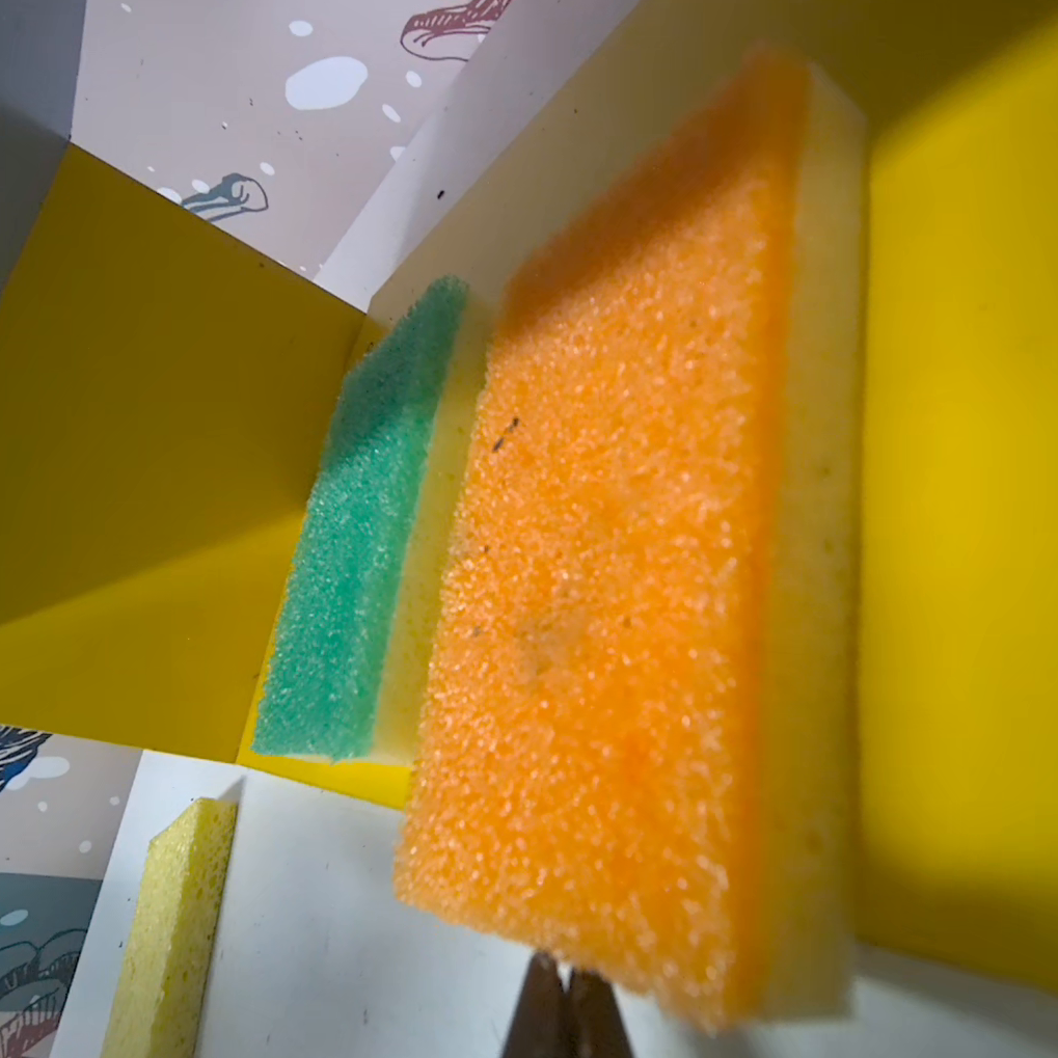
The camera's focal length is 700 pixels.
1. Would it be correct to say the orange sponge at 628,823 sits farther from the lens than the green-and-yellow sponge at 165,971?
no
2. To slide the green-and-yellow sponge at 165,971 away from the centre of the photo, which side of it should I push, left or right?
right
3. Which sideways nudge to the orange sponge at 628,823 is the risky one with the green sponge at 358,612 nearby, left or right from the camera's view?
left
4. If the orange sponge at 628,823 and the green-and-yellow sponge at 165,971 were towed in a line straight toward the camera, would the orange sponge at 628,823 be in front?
yes
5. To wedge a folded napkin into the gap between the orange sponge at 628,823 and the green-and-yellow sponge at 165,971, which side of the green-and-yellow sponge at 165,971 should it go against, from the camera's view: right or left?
right
